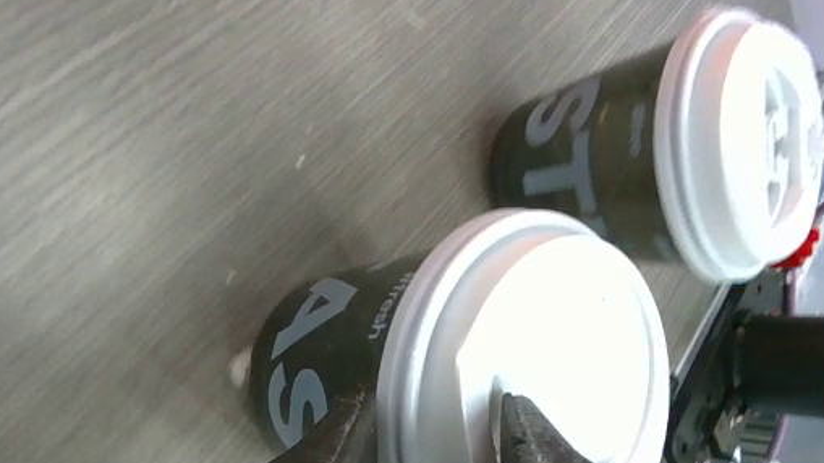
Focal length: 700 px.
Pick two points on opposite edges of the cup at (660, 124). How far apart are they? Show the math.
Physical span: about 10.2 cm
Opposite edges: (558, 91), (819, 176)
Apparent span = sqrt((819 - 558)^2 + (176 - 91)^2) = 274 px
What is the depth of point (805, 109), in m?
0.25
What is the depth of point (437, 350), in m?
0.13
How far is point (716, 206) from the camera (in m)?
0.22
